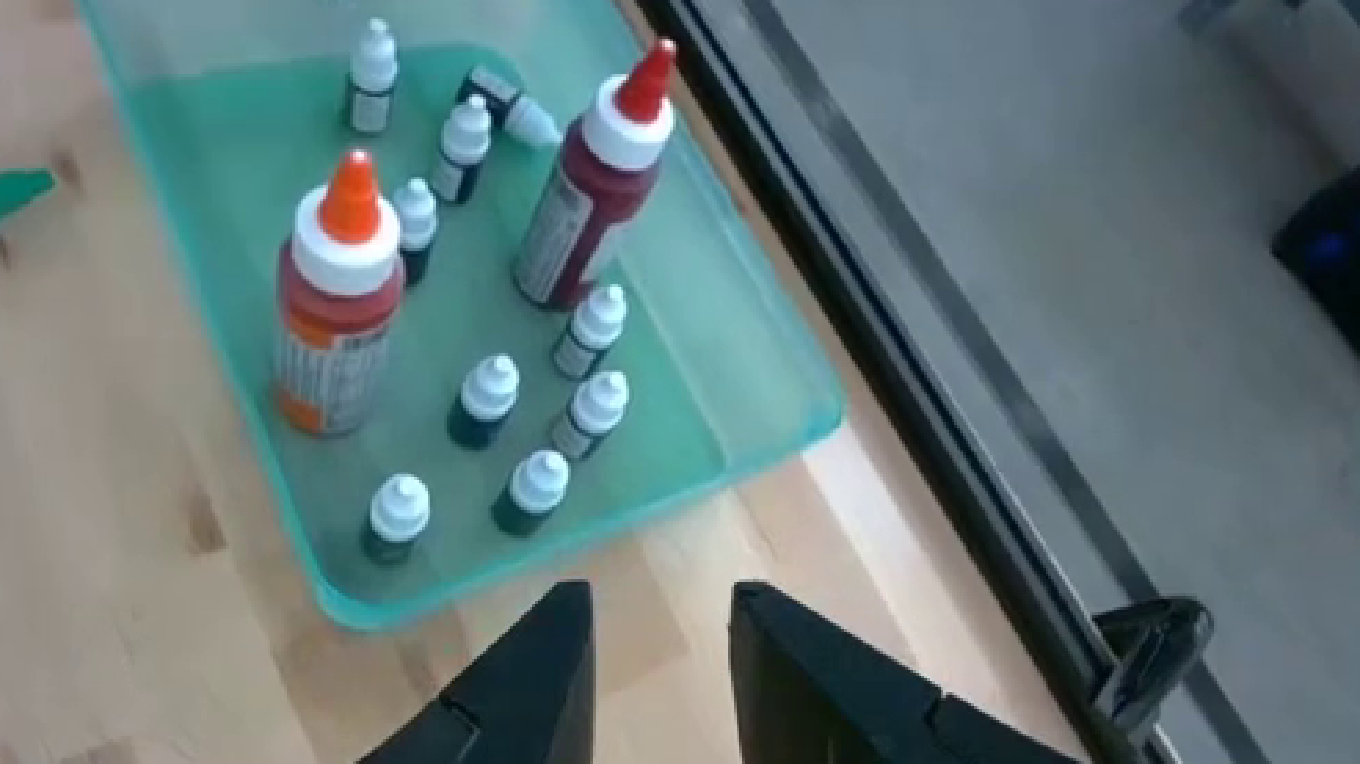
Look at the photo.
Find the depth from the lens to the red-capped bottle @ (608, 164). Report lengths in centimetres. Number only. 29.2
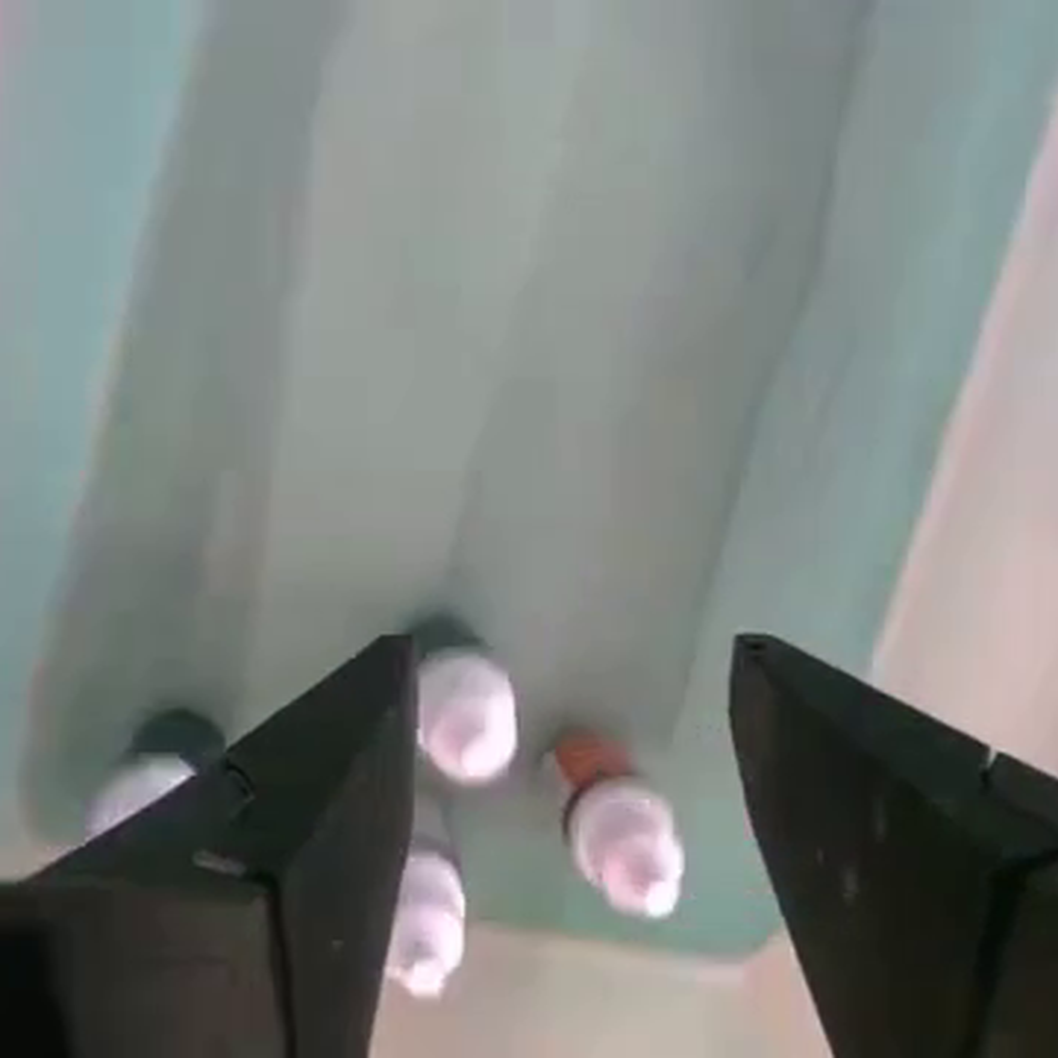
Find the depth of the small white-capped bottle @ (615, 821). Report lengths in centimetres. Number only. 17.1
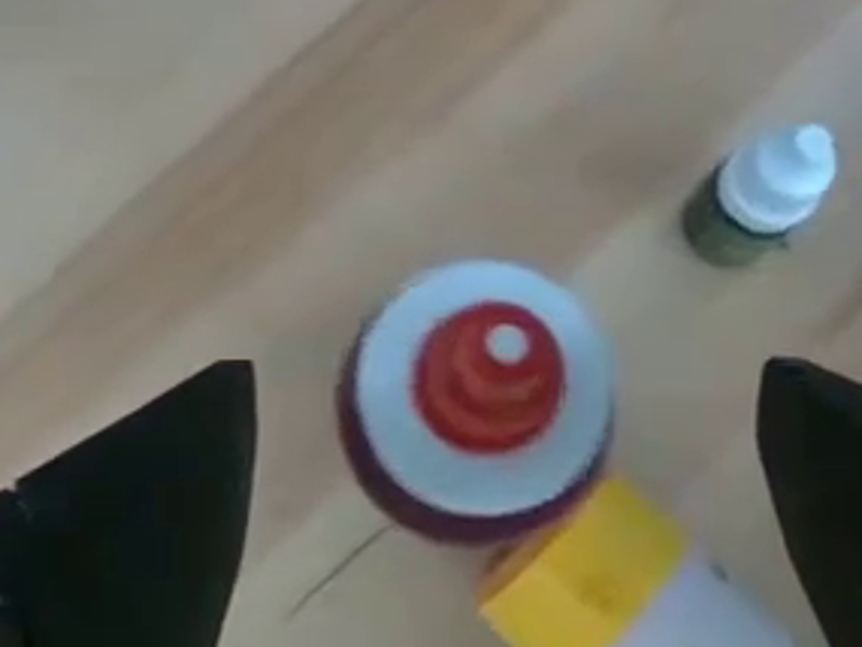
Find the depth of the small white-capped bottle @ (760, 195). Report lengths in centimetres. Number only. 17.3
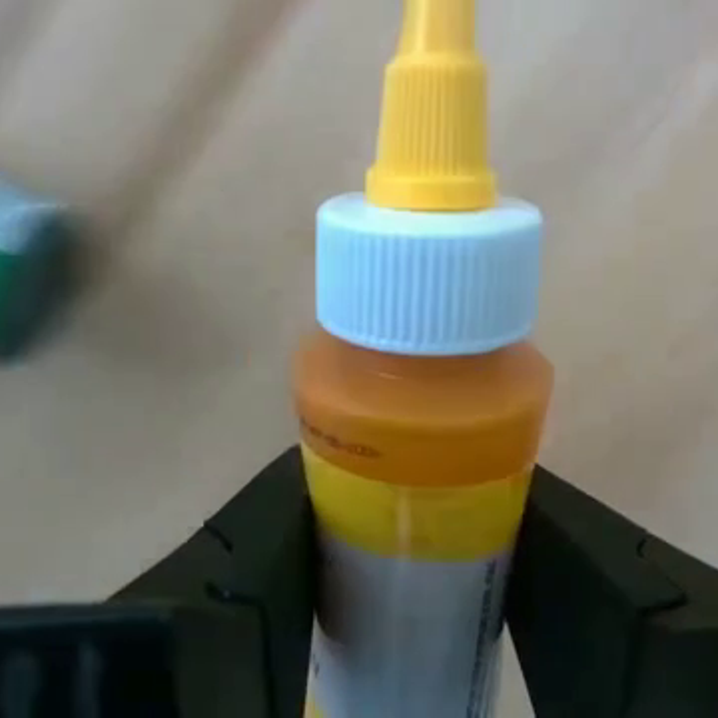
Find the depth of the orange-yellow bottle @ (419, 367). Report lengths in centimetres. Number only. 7.6
